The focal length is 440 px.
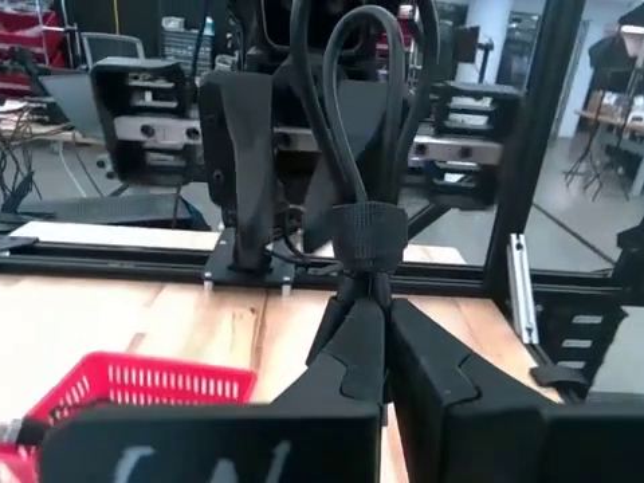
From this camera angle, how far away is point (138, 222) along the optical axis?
1.17 metres

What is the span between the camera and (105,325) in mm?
509

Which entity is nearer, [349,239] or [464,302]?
[349,239]

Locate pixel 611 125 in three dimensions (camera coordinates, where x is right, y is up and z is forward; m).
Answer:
(2.742, 1.102, 3.949)

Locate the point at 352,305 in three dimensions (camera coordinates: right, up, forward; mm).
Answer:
(8, -16, 108)

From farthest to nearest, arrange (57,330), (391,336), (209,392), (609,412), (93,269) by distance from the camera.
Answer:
(93,269) > (57,330) > (209,392) > (391,336) > (609,412)

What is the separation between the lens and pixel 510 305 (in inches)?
23.08

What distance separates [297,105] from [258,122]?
22 mm

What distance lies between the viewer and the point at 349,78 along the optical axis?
161 mm

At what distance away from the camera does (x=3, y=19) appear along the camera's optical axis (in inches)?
159.77

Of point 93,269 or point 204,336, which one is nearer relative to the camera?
point 204,336

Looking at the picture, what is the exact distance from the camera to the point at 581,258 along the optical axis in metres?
2.88

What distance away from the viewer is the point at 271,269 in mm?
612

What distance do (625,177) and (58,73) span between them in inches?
175.54

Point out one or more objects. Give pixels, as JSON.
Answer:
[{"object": "looped black cable", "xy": [364, 128]}]

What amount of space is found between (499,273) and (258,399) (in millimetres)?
379

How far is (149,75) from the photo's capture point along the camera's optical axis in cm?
18.7

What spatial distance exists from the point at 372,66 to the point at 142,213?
1.17 metres
